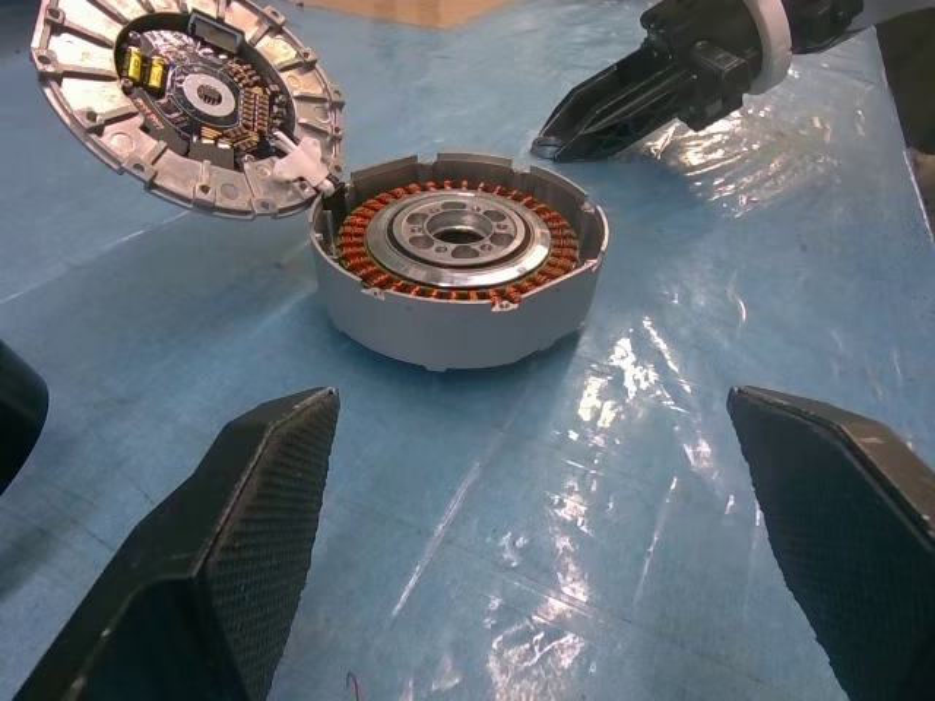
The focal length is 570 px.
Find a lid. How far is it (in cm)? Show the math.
Position in the image: (196, 95)
Edge pixels: (54, 108), (341, 108)
Size in the image = 341 - 54 = 287 px
True size: about 9.1 cm
Distance = focal length * true size / size in the image = 570 * 9.1 / 287 = 18.1 cm
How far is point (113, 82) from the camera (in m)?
0.158
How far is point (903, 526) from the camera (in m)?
0.063
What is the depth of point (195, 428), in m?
0.159
